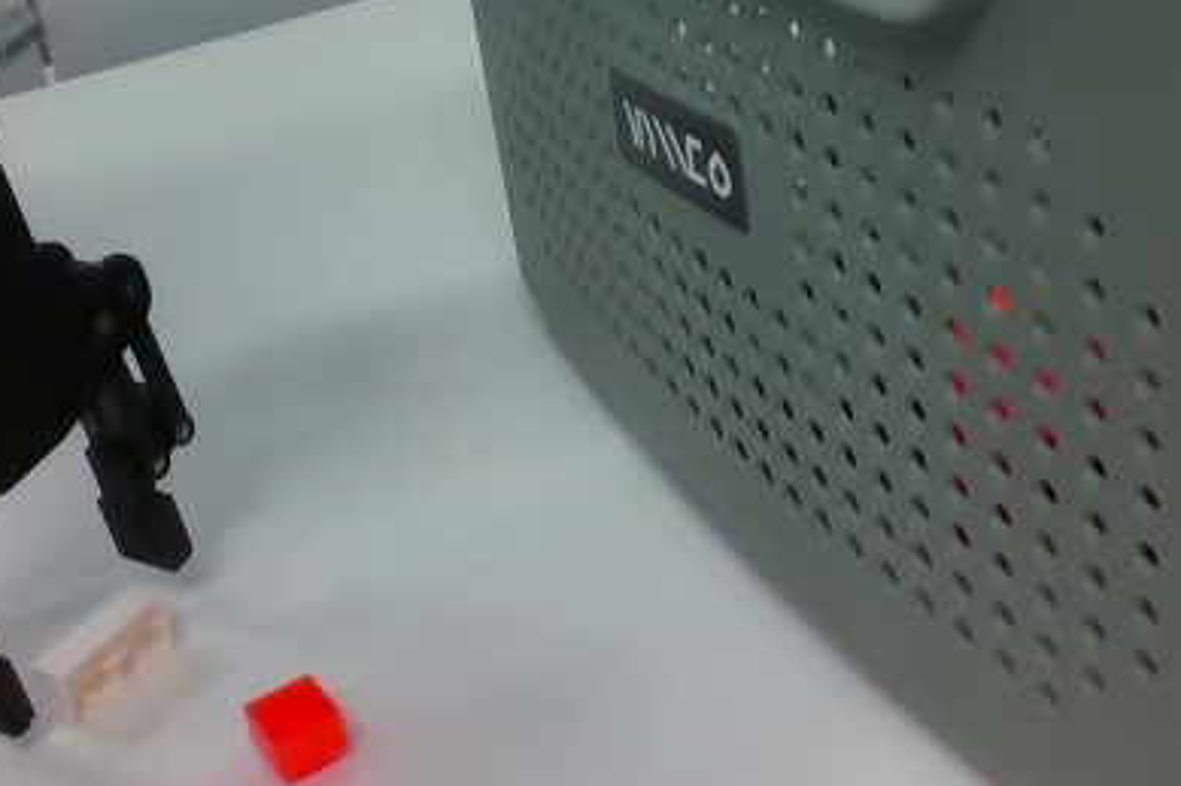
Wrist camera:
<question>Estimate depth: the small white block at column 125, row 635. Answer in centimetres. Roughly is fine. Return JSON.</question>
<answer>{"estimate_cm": 42}</answer>
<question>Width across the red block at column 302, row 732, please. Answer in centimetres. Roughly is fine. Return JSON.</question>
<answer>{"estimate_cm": 2}</answer>
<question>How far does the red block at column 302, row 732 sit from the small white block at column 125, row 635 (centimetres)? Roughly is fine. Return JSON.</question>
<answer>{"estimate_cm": 6}</answer>
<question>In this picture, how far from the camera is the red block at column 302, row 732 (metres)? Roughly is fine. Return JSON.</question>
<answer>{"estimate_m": 0.38}</answer>
